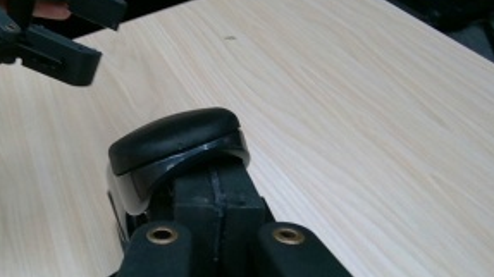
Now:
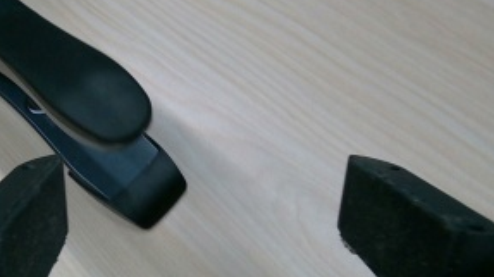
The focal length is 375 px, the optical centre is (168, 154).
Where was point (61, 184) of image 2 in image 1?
on the gripper
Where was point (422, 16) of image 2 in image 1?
out of view
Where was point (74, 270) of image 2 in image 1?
out of view
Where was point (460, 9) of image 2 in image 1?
out of view
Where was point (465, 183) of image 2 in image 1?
out of view
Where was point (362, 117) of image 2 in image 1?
out of view
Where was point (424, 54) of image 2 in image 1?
out of view
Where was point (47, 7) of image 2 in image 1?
hidden
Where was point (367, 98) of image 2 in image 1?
out of view
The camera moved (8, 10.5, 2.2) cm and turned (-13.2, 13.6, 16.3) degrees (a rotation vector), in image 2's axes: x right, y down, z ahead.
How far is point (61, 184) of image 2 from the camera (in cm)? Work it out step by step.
In image 1: it moves with the camera, so can't triangulate
Estimated depth ~ 8.9 cm
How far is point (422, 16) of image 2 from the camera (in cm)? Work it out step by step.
In image 1: out of view, so can't triangulate
Estimated depth ~ 27.2 cm
